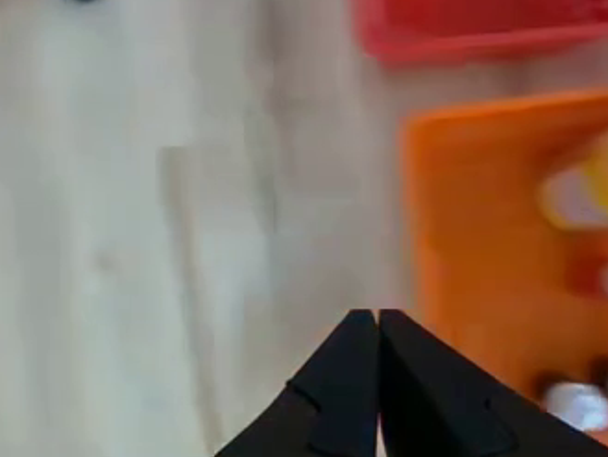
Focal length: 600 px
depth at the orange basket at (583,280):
26.5 centimeters
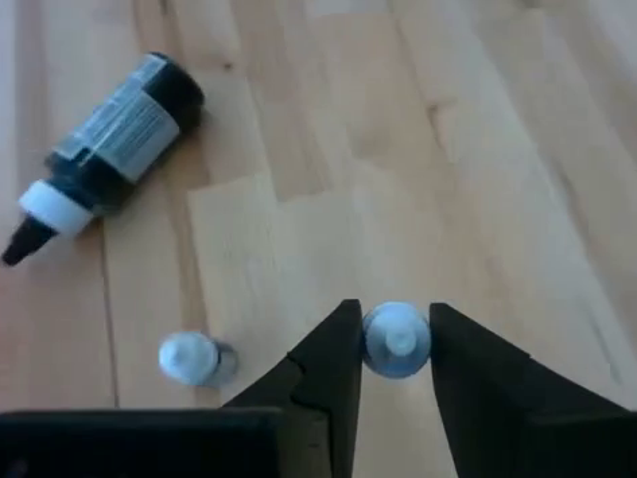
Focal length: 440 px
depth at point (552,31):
22.1 centimeters
